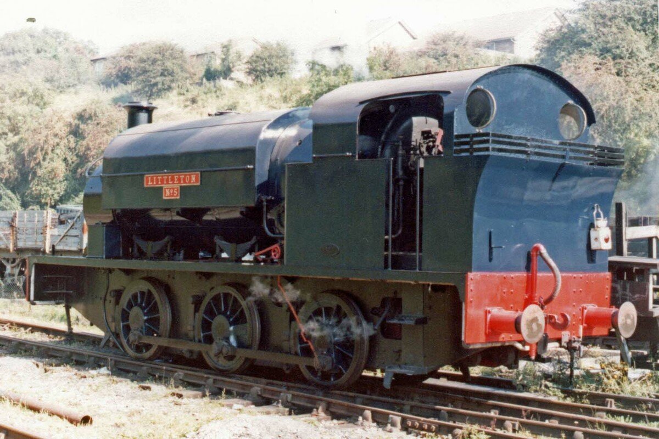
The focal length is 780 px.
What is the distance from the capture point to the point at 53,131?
39.2 meters

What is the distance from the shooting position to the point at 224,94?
138ft

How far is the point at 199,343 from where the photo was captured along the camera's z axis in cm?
933

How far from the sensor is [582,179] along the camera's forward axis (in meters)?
7.38

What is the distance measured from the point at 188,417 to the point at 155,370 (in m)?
2.50

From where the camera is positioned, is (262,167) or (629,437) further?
(262,167)

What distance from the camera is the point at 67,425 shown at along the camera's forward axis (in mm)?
6645

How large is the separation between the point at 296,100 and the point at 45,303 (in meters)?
21.7

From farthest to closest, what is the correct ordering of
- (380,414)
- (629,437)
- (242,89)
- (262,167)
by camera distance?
(242,89)
(262,167)
(380,414)
(629,437)

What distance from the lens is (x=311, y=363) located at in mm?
7992

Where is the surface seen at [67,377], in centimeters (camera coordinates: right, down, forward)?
(-310, 187, 924)

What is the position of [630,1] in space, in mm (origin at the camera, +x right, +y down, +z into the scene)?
(9905, -7191, 25750)

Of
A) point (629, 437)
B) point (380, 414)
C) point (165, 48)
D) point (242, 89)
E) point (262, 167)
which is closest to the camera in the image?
point (629, 437)

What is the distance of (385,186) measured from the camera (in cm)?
705

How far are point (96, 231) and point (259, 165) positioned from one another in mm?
3395

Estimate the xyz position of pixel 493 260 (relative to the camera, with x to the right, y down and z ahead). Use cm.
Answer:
(144, 36, 682)

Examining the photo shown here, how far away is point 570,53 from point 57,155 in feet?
82.7

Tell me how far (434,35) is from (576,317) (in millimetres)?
38515

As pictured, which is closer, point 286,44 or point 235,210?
point 235,210

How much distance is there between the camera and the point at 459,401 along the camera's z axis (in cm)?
748

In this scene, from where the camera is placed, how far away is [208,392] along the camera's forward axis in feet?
26.9

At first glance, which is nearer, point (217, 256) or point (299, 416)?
point (299, 416)

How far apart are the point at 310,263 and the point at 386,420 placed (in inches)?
66.4
